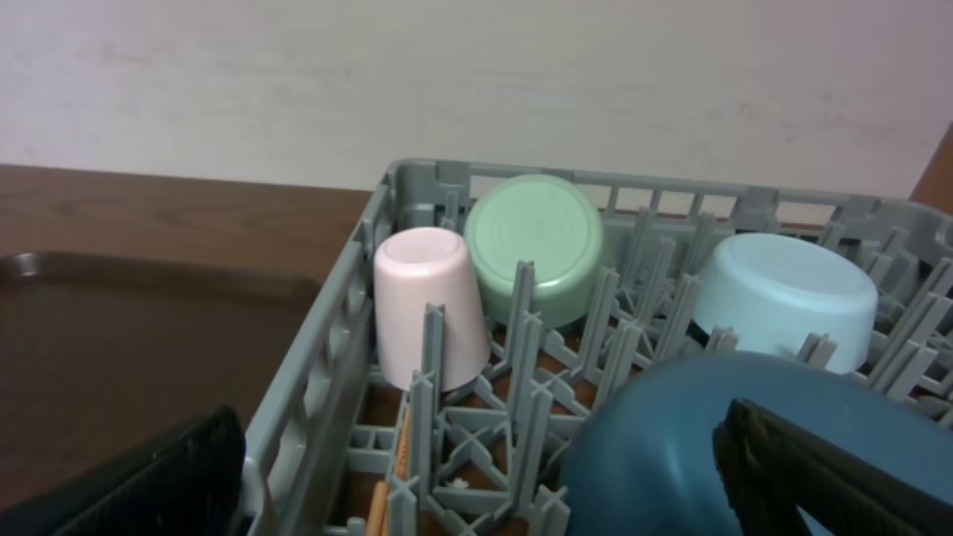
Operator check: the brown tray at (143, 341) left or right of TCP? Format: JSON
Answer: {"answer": "left"}
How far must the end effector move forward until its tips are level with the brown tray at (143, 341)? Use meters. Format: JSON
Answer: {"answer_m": 0.218}
